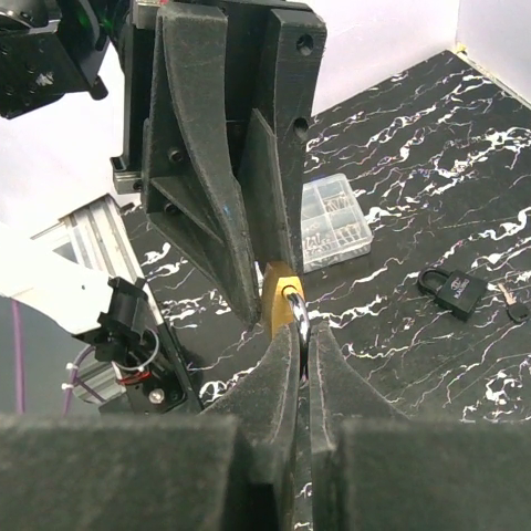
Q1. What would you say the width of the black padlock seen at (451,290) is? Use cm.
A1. The black padlock seen at (451,290): about 5.6 centimetres.

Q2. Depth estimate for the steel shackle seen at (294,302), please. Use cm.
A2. It's 15.8 centimetres away.

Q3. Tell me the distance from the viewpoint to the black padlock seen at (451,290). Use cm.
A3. Maybe 63.7 centimetres.

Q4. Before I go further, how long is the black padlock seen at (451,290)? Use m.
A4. I make the black padlock seen at (451,290) about 0.088 metres.

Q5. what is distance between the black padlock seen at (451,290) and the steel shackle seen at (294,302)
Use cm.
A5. Roughly 51.6 centimetres.

